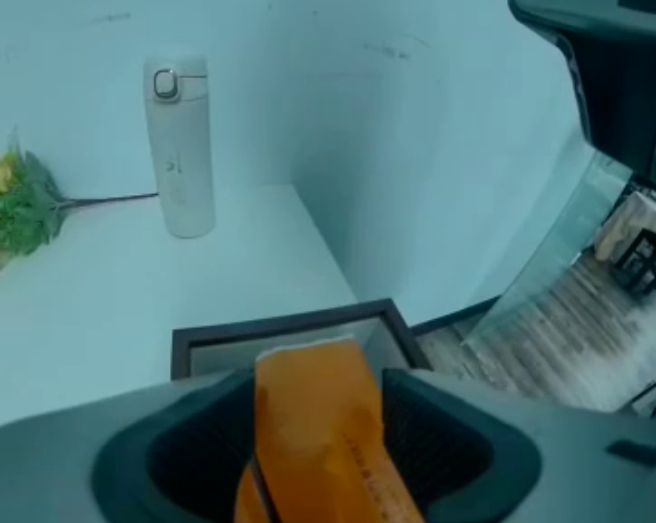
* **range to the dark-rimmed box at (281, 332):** 138 mm.
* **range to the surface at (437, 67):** 378 mm.
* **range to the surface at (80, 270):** 239 mm.
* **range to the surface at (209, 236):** 317 mm.
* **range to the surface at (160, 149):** 224 mm.
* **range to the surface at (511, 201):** 739 mm.
